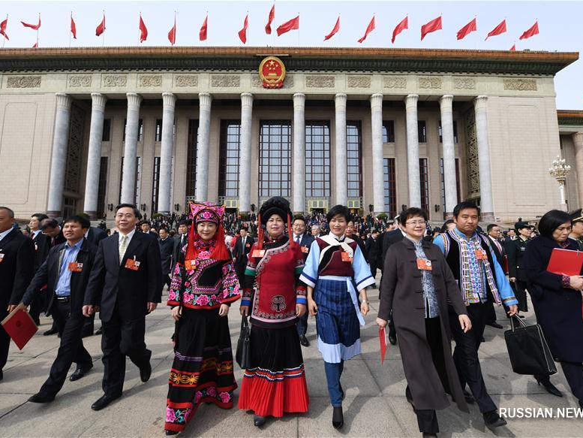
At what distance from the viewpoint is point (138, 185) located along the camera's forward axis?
89.7ft

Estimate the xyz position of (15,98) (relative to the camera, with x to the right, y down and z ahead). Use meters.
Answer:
(-22.51, -9.87, 24.72)

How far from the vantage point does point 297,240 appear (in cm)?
538

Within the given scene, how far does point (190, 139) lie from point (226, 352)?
28.3m

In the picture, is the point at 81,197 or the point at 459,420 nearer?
the point at 459,420

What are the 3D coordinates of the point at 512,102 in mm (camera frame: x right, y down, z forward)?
(18471, -9711, 23909)

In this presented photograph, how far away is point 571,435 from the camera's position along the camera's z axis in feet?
8.15

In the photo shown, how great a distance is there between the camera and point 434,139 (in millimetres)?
27415

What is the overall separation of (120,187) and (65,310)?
87.9 ft

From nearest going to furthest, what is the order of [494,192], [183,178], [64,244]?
[64,244] → [494,192] → [183,178]

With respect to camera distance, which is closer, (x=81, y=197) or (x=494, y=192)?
(x=494, y=192)

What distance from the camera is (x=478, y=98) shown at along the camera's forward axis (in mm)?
23986

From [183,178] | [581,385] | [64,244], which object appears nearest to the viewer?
[581,385]

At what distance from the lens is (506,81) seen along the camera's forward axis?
951 inches

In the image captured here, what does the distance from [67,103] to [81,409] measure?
97.0 feet

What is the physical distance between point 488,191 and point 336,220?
25457mm

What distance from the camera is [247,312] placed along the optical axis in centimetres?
299

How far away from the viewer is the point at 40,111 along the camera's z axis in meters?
24.5

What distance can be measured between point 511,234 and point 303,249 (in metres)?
6.36

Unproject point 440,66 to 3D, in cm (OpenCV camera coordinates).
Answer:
(1253, -1274, 2414)

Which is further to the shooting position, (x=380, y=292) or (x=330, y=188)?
(x=330, y=188)

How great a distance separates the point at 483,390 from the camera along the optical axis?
2686 millimetres

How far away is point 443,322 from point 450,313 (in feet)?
1.38
